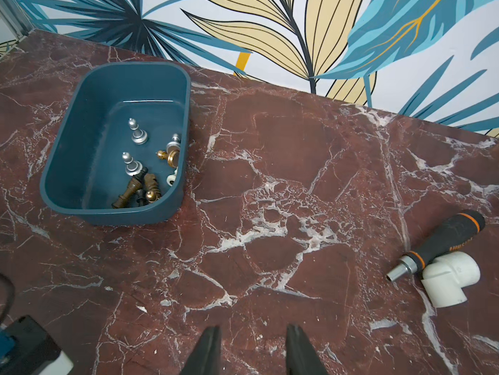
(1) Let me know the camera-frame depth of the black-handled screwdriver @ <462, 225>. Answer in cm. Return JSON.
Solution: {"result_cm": 31.4}
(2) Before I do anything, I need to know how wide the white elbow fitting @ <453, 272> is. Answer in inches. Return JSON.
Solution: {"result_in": 2.5}
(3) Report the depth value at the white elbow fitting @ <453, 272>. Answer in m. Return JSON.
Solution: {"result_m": 0.286}
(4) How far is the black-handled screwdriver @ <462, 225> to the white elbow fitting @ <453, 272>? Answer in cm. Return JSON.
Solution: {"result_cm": 6.6}
